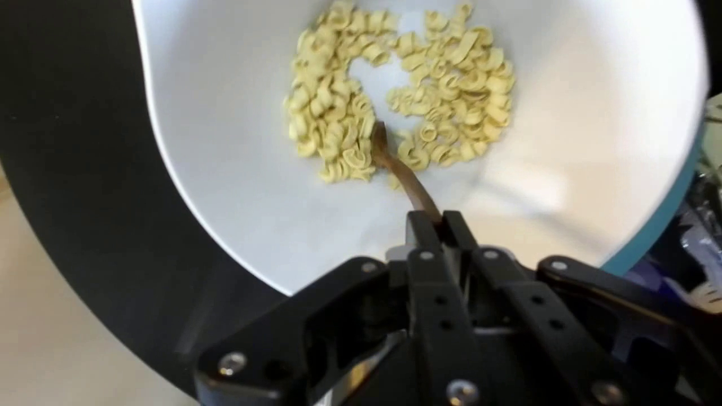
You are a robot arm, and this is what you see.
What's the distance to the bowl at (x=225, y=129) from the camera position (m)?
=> Approximately 0.283 metres.
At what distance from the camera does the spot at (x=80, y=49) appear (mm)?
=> Its depth is about 366 millimetres.
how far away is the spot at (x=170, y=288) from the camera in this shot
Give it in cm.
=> About 50.6 centimetres from the camera.
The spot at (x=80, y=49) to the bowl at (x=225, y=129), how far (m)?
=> roughly 0.196 metres
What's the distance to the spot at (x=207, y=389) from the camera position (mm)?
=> Approximately 81 millimetres.
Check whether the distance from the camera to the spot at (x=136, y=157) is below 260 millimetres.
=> no
